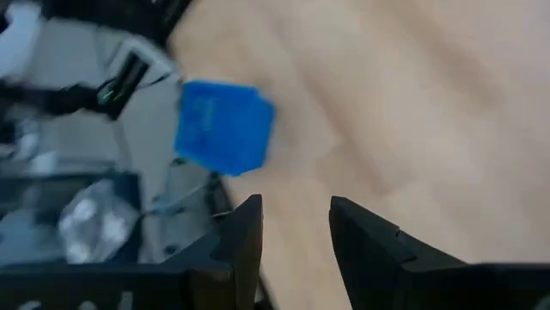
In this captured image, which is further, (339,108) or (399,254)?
(339,108)

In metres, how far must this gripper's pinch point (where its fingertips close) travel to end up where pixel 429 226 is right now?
0.217

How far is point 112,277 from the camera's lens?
3.4cm

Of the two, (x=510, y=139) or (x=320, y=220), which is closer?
(x=510, y=139)

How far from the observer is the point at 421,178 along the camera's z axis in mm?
274

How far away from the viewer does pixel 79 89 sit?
59.3 cm

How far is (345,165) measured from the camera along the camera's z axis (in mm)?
324

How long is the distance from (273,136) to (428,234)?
0.721 feet

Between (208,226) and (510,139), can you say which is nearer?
(510,139)

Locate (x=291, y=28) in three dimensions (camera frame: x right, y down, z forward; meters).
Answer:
(0.025, -0.176, 0.383)

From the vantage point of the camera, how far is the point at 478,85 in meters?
0.250

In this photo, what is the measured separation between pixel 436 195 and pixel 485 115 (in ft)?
0.270

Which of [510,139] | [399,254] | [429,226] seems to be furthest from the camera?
[429,226]

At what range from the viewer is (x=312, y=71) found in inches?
14.10

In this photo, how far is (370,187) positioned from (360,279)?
23.9 cm

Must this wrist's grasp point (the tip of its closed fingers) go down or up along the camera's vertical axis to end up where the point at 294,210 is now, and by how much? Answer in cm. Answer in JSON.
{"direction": "down", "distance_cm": 5.1}

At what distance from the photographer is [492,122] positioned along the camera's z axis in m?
0.242

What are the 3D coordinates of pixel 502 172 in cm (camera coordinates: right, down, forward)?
(19.6, 1.3, 23.6)

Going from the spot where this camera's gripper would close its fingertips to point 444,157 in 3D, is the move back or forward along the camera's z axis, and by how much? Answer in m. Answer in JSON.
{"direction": "forward", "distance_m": 0.154}

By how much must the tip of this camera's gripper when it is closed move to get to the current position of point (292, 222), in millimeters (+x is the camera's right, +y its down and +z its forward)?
(14, 66, 254)

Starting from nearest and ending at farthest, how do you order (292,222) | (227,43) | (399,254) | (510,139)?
(399,254) → (510,139) → (292,222) → (227,43)

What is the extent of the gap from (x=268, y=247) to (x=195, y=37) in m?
0.397

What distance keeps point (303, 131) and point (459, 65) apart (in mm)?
178

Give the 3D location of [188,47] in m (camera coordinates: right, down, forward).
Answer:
(-0.162, -0.208, 0.530)

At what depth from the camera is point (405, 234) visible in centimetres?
7.2

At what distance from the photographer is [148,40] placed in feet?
1.757

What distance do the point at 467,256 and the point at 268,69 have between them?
1.057ft
